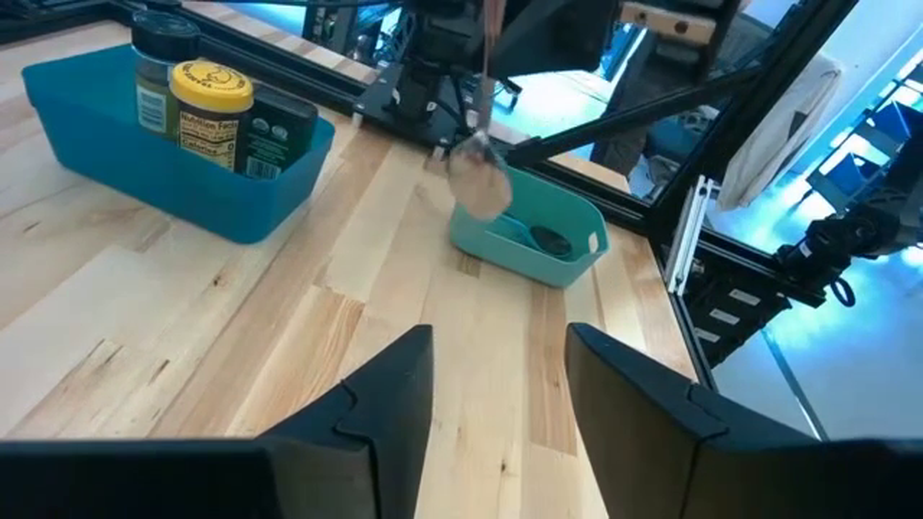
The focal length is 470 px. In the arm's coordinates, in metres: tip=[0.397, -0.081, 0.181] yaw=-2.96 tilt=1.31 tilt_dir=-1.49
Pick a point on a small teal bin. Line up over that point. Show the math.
Small teal bin: at (81, 85)
Going straight down, the gripper lands: below the image
Gap right in the image ~ -0.277 m
Gap up in the image ~ 0.287 m
Image right, in the arm's axes = (cos(yaw), sin(yaw)) = (cos(-2.96), sin(-2.96)) = (-0.984, -0.181)
Image up, in the arm's axes = (-sin(yaw), cos(yaw)) = (0.181, -0.984)
Move = gap right * image right + gap up * image up = -0.277 * (-0.984, -0.181) + 0.287 * (0.181, -0.984) = (0.325, -0.232) m
Target = tip + move = (0.397, -0.081) + (0.325, -0.232) = (0.722, -0.313) m
Length of the move = sqrt(0.325**2 + (-0.232)**2) = 0.399 m
Lined up already (within 0.02 m)? 0.399 >= 0.02, so no
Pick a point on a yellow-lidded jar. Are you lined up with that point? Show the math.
Yellow-lidded jar: at (212, 91)
Going straight down, the gripper lands: below the image
Gap right in the image ~ -0.160 m
Gap up in the image ~ 0.230 m
Image right, in the arm's axes = (cos(yaw), sin(yaw)) = (cos(-2.96), sin(-2.96)) = (-0.984, -0.181)
Image up, in the arm's axes = (-sin(yaw), cos(yaw)) = (0.181, -0.984)
Move = gap right * image right + gap up * image up = -0.160 * (-0.984, -0.181) + 0.230 * (0.181, -0.984) = (0.199, -0.197) m
Target = tip + move = (0.397, -0.081) + (0.199, -0.197) = (0.596, -0.278) m
Length of the move = sqrt(0.199**2 + (-0.197)**2) = 0.280 m
Lined up (within 0.02 m)? 0.280 >= 0.02, so no
